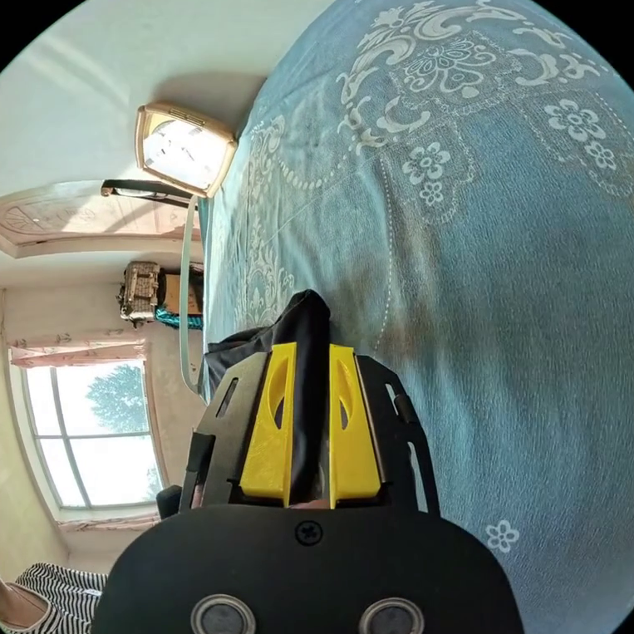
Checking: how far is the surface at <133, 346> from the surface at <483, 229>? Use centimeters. Around 374.4 cm.
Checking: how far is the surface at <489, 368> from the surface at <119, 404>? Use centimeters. Around 423.7 cm.
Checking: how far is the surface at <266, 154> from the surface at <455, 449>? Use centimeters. Around 60.8 cm.
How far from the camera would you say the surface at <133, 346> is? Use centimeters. Around 268.2 cm.
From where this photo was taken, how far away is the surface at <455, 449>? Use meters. Around 0.126 m.
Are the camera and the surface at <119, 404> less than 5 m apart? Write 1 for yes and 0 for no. 1
